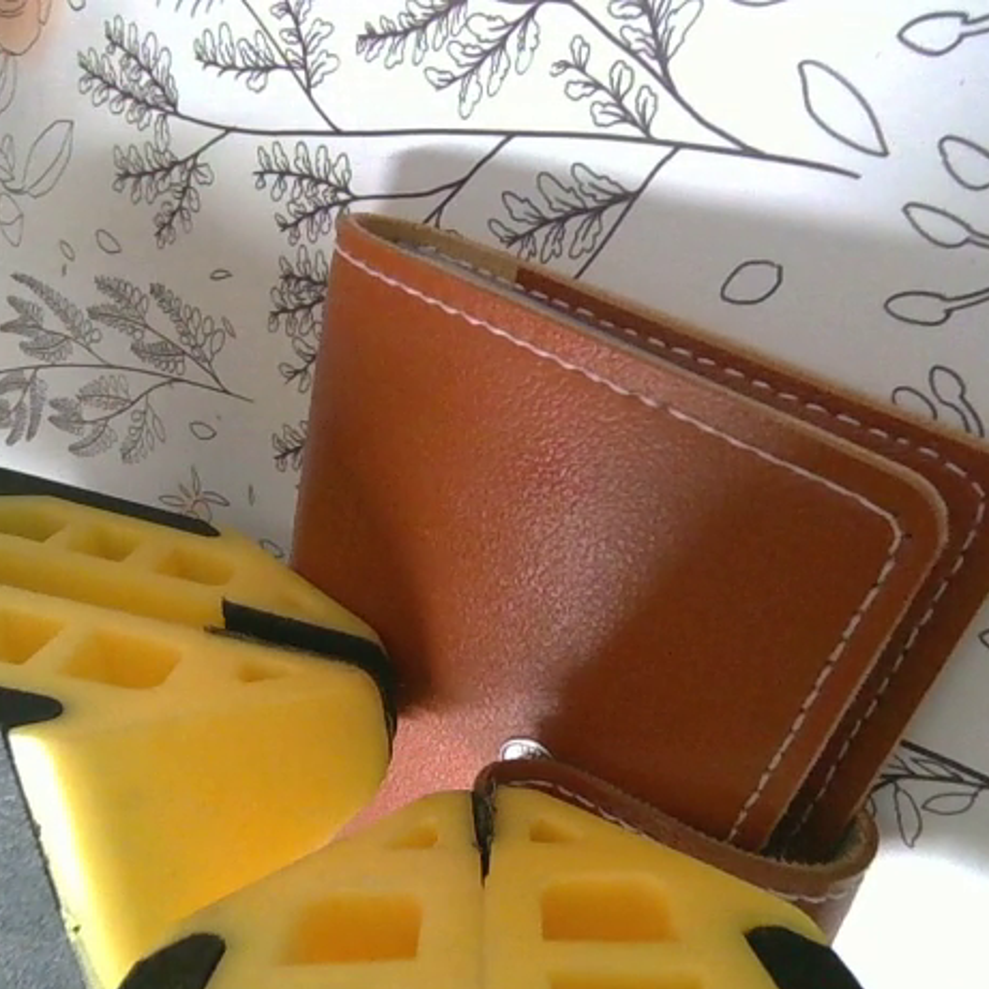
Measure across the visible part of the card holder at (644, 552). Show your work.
Real size ~ 7.5 cm
Opposite edges: (304, 483), (908, 718)
Size in pixels = sqrt((908 - 304)**2 + (718 - 483)**2) = 648 px
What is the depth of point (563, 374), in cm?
8.1
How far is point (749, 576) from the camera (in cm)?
7.5
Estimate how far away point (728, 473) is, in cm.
7.4
